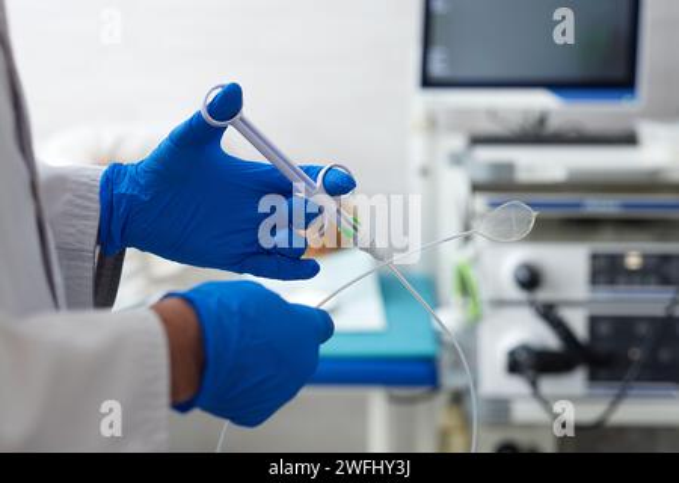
**More than 20 inches between the camera and the lab coat sleeve at column 79, row 234? Format: JSON**
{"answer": true}

**How far off is the surface at column 113, row 373 from whoever took this picture in inches? Format: JSON**
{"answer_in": 33.6}

**Say which is nearer to the lens: the surface at column 24, row 196 or the blue nitrile glove at column 202, row 203. Format: JSON**
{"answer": "surface at column 24, row 196"}

**Checking: how far is the blue nitrile glove at column 202, row 203 from the surface at column 24, row 196 in inches? Format: JSON**
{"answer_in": 8.0}

